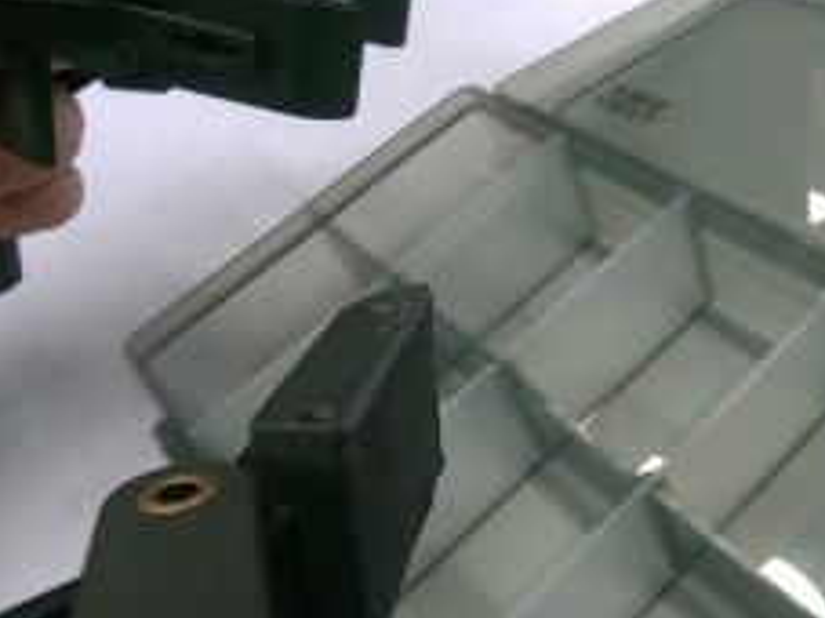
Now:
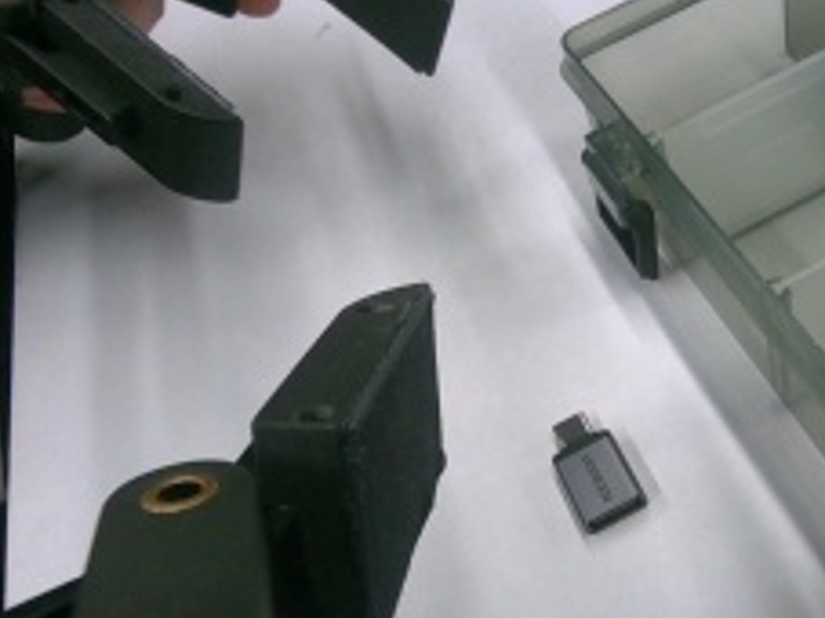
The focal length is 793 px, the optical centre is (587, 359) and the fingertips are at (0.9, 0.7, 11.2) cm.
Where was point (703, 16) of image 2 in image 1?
[250, 297]
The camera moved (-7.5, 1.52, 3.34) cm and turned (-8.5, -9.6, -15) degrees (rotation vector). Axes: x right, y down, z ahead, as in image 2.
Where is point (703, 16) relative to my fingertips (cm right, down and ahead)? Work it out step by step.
Match in image 1: (250, 297)
Lens distortion: small
Corrected for the turn = (250, 297) rotated by (8.5, 9.6, 15) degrees = (430, 117)
Shift in x = 430 − 703 = -273 px
Pixels from centre = 430 − 587 = -157 px
Depth = (focal length × move right − pixels from centre × move ahead) / shift = (793 × (-7.5) − (-157) × 3.34) / (-273) = (-5947.5 − (-524.38)) / (-273) = -5423.12 / (-273) = 19.9 cm
Right of the camera = (x − centre x) × depth / focal length = (703 − 587) × 19.9 / 793 = 2.9 cm
Down from the camera = (y − centre y) × depth / focal length = (16 − 359) × 19.9 / 793 = -8.6 cm
From the fingertips = (right, down, depth) − fingertips = (2.9, -8.6, 19.9) − (0.9, 0.7, 11.2) = (2.0, -9.3, 8.7) cm
Is that point where the fingertips would close? no
